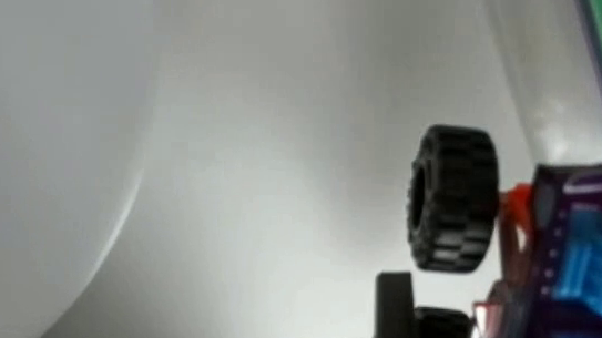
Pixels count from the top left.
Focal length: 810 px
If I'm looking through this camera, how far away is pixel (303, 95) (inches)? About 6.7 in.
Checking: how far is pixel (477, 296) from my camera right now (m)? About 0.191 m.
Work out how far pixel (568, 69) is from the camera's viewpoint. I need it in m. About 0.178 m.
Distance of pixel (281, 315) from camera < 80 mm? No.
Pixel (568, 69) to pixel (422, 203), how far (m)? About 0.054 m.
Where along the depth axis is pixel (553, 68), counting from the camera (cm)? About 17.7 cm.
